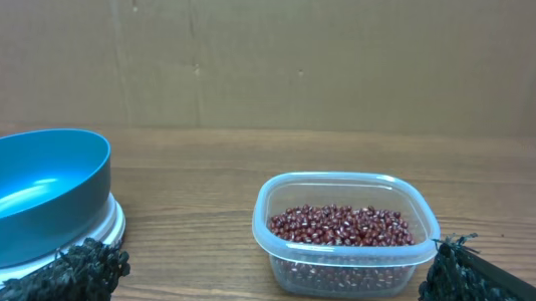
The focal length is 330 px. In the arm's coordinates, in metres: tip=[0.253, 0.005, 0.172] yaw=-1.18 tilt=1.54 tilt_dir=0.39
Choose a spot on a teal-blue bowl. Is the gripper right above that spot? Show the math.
Teal-blue bowl: pixel (33, 174)
Where the gripper would land: below the picture
Offset right in the picture ≈ -0.282 m
Offset up in the picture ≈ 0.243 m
Picture right, in the arm's axes = (cos(yaw), sin(yaw)) = (cos(-1.18), sin(-1.18)) = (0.381, -0.925)
Picture up, in the arm's axes = (-sin(yaw), cos(yaw)) = (0.925, 0.381)
Move = offset right · picture right + offset up · picture up = -0.282 · (0.381, -0.925) + 0.243 · (0.925, 0.381) = (0.117, 0.353) m
Target = tip + move = (0.253, 0.005) + (0.117, 0.353) = (0.370, 0.358) m
Distance to move = √(0.117² + 0.353²) = 0.372 m
Lined up (within 0.02 m)? 0.372 ≥ 0.02, so no
